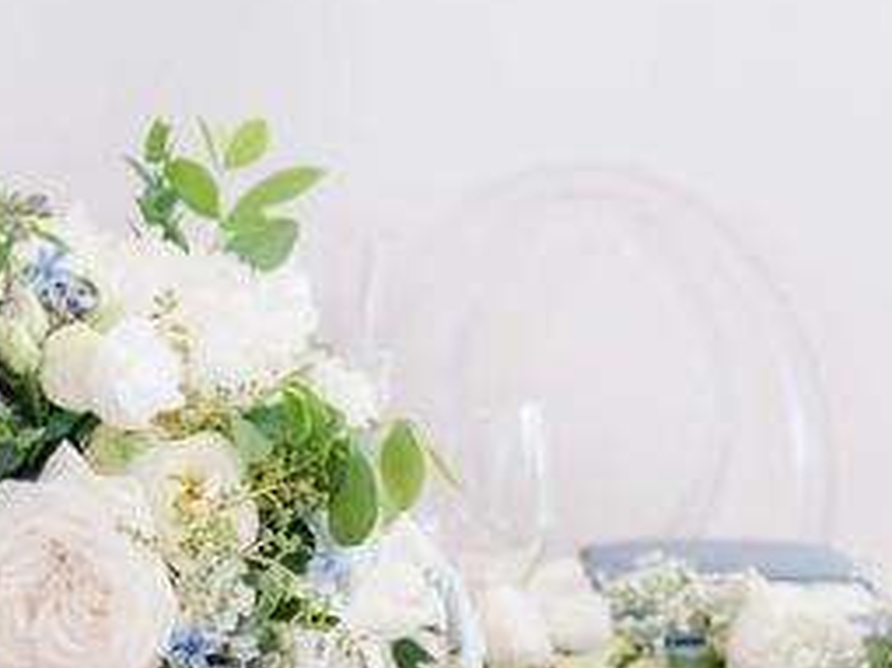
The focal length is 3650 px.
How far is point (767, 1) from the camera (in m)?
3.417
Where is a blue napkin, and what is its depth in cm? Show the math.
Location: (725, 557)
Edges: (582, 554), (855, 564)
Size in the image = √((855 − 582)² + (564 − 554)²) = 273 px
Actual size ≈ 20.1 cm
Depth = focal length × actual size ÷ size in the image = 3650 × 20.1 ÷ 273 = 268.7 cm
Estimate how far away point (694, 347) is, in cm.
336.4
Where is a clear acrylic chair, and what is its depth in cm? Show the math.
Location: (620, 354)
Edges: (428, 229), (830, 494)
Size in the image = √((830 − 428)² + (494 − 229)²) = 481 px
Actual size ≈ 44.4 cm
Depth = focal length × actual size ÷ size in the image = 3650 × 44.4 ÷ 481 = 336.9 cm
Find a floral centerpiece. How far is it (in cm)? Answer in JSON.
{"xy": [64, 557], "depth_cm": 170.4}
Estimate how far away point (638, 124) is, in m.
3.445
